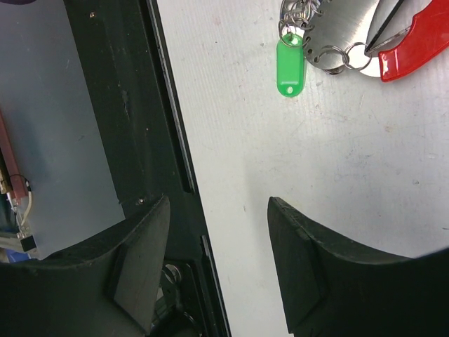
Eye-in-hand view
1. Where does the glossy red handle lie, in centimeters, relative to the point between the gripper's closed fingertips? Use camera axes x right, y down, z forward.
12.2, -9.3, 1.0
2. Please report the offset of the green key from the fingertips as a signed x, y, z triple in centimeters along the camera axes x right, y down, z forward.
5.7, -10.2, 7.1
